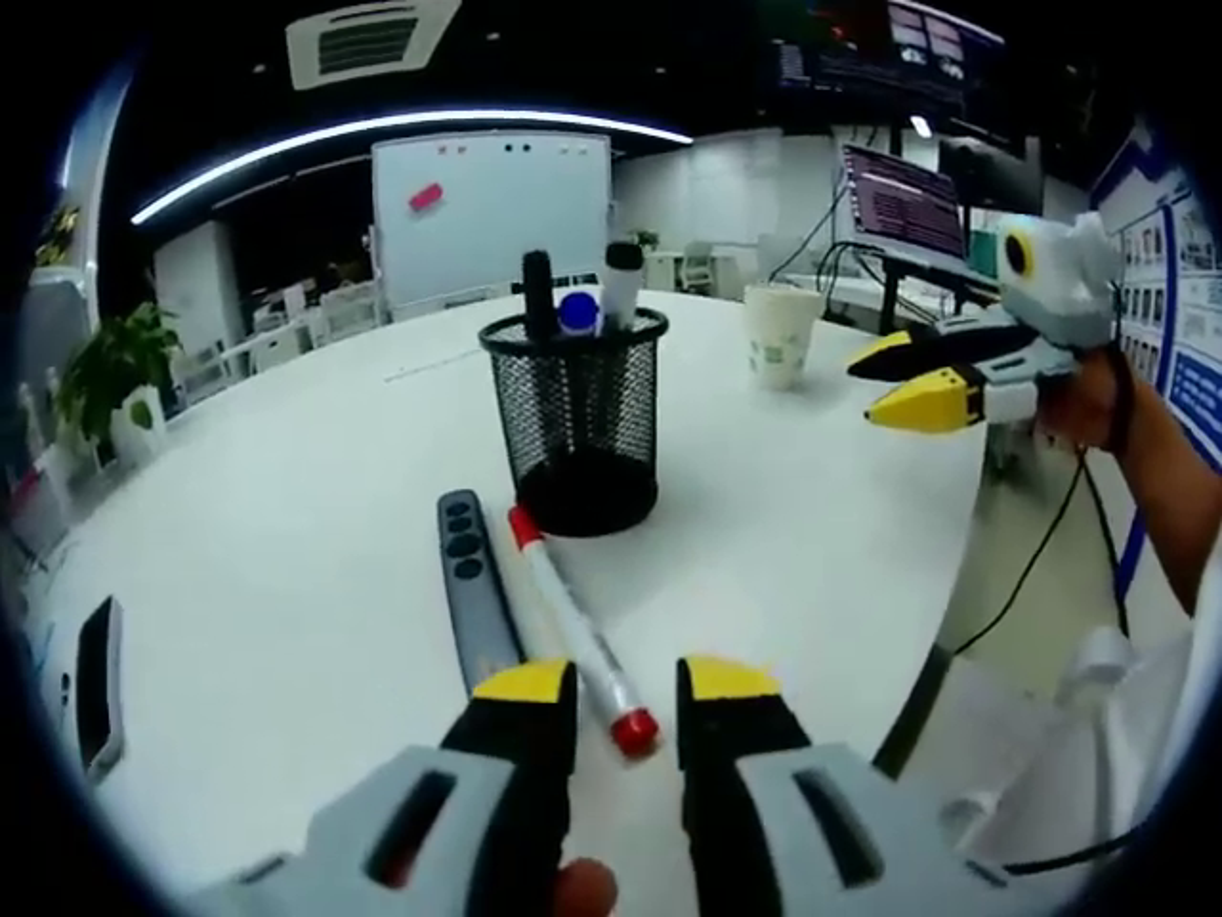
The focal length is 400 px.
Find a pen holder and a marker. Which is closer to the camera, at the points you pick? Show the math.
Pen holder: at (575, 396), depth ≈ 15.8 cm
Marker: at (631, 721), depth ≈ 10.3 cm
Compare the depths: 10.3 < 15.8
Closer to the camera: marker
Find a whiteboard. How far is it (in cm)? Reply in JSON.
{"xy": [520, 190], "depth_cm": 112.9}
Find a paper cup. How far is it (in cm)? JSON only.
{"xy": [783, 314], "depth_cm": 31.0}
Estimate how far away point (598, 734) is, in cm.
11.1
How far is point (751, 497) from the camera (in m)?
0.220
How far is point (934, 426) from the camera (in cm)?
16.0
